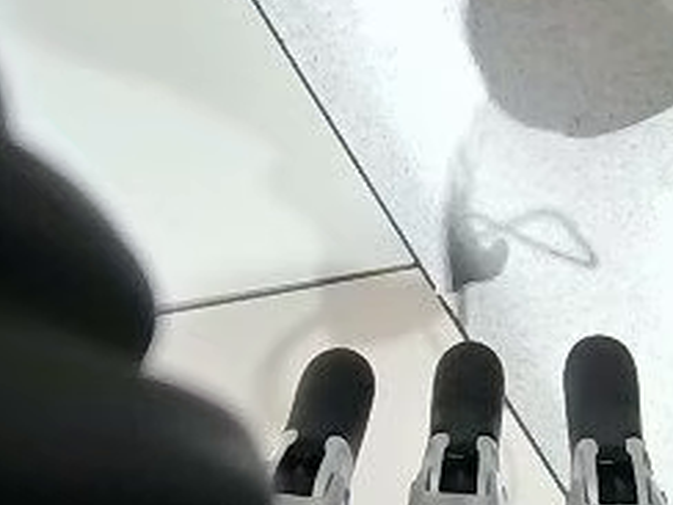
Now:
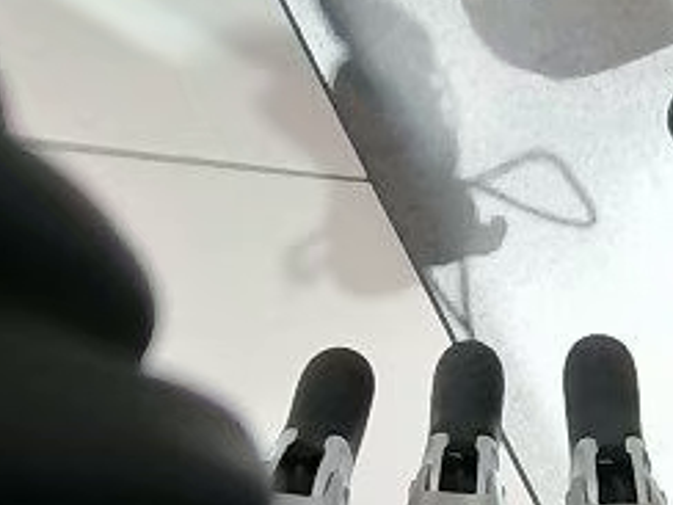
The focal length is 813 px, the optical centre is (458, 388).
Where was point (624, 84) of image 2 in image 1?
[656, 135]
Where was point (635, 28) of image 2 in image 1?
[665, 82]
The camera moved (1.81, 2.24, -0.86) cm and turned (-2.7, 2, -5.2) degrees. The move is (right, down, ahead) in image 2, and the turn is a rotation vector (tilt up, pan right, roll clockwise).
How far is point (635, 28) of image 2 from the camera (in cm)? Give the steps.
Match in image 1: (665, 82)
Lens distortion: small
Without the rotation = (665, 82) rotated by (2.7, -2, 5.2) degrees = (667, 60)
Parallax in x = 667 - 635 = 32 px
Pixels from centre = 667 - 458 = 209 px
Depth = (focal length * move right - pixels from centre * move ahead) / parallax = (813 * 1.81 - 209 * (-0.86)) / 32 = (1471.53 - (-179.74)) / 32 = 1651.27 / 32 = 51.6 cm
